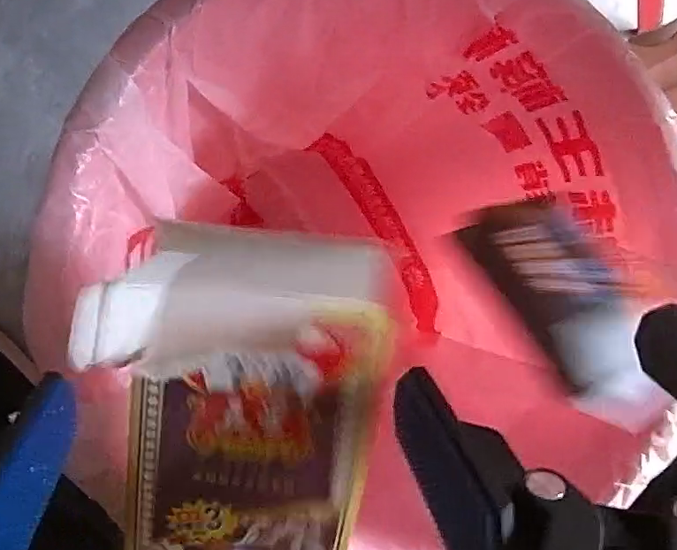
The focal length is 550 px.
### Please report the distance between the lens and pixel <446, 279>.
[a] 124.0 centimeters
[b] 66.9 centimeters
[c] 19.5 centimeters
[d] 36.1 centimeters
[d]

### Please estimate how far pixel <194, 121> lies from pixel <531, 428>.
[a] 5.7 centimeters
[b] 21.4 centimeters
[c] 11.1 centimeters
[b]

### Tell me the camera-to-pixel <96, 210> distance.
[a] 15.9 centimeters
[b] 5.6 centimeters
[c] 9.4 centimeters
[a]

